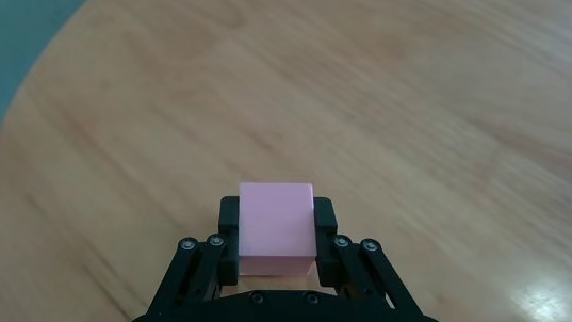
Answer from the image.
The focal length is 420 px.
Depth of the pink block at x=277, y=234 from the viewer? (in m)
~0.155 m
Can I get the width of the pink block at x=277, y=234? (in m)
~0.028 m
